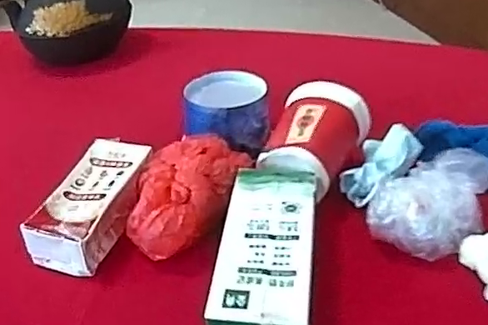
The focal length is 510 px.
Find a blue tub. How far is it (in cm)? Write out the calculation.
Pixel: (225, 106)
Opposite edges: (183, 112), (268, 112)
Apparent size = 268 - 183 = 85 px
True size ≈ 6.9 cm
Distance from the camera = focal length * true size / apparent size = 510 * 6.9 / 85 = 41.4 cm
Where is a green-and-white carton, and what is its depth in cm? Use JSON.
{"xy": [261, 268], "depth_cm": 28.2}
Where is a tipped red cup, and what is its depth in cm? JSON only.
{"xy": [315, 135], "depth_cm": 35.4}
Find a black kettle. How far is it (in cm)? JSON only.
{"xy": [74, 18], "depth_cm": 52.1}
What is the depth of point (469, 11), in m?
1.584
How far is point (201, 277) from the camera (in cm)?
32.4
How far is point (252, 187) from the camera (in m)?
0.334
